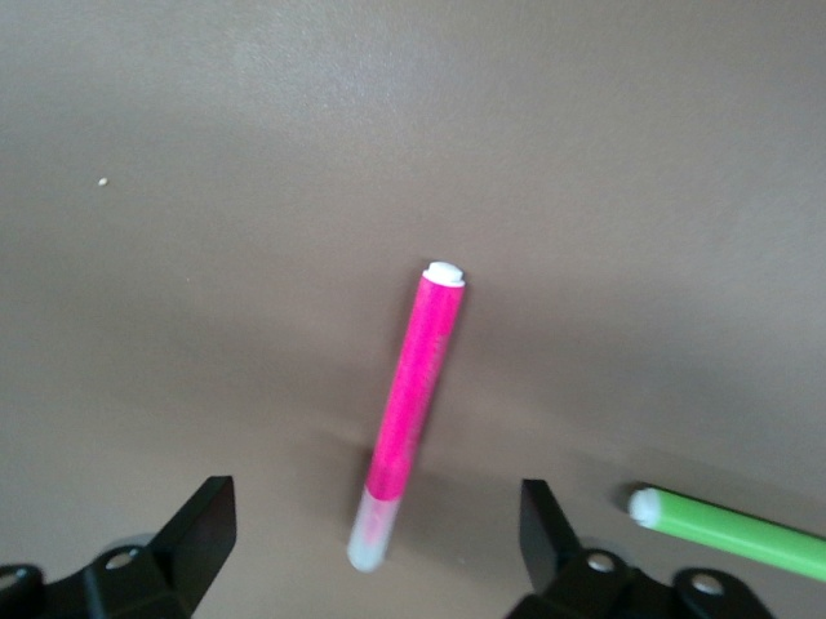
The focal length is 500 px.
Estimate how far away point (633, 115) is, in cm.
16.8
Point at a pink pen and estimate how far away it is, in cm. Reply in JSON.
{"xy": [440, 290], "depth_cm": 17.8}
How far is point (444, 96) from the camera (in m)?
0.173
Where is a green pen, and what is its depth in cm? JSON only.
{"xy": [661, 510], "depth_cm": 19.1}
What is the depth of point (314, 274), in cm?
19.3
